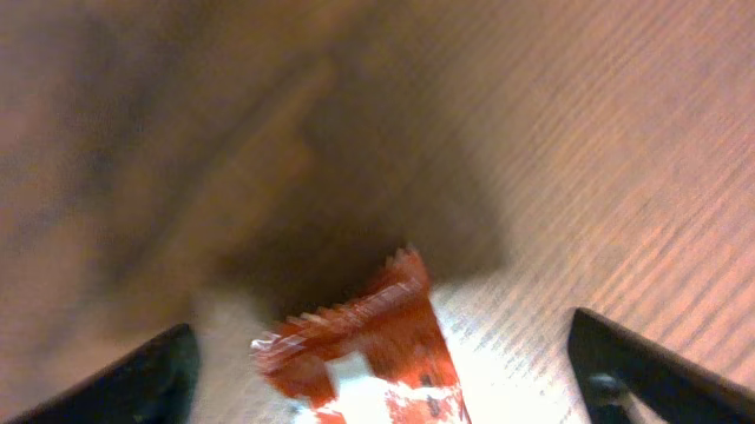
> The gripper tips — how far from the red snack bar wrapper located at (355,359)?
Looks like 0.005 m.
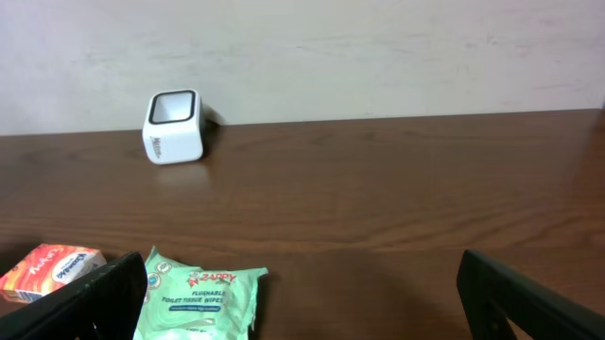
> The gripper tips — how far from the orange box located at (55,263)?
Looks like 0.296 m.
